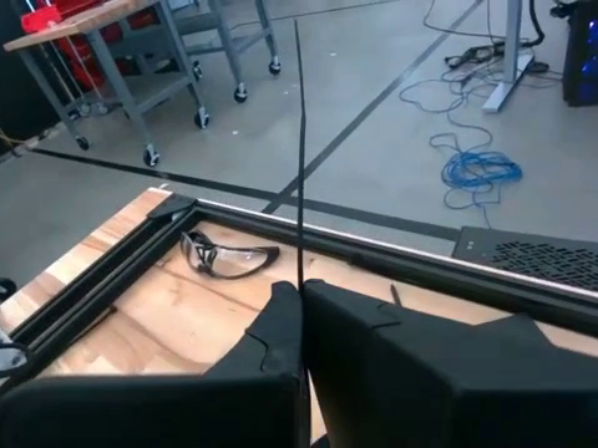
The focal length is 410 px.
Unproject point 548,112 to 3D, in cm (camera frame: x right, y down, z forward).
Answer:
(126.6, -56.9, 217.0)

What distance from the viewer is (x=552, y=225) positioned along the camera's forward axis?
1569 mm

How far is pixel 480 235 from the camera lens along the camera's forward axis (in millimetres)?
807

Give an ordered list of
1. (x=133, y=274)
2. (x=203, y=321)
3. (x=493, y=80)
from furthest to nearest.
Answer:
(x=493, y=80)
(x=133, y=274)
(x=203, y=321)

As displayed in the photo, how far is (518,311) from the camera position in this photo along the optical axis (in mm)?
361

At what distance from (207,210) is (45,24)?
10.340ft

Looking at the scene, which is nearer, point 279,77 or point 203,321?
point 203,321

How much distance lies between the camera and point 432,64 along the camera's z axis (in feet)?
9.784

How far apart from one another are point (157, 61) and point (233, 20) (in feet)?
3.180

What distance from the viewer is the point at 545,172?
1.818 metres

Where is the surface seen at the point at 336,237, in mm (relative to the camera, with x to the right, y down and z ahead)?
(42, 15, 470)

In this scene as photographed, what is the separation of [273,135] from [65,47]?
2466 mm

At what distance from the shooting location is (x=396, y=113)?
8.379ft

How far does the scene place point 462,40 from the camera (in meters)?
3.177

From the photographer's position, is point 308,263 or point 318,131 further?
point 318,131

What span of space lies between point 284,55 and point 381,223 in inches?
106.62

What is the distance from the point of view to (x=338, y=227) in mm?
1854
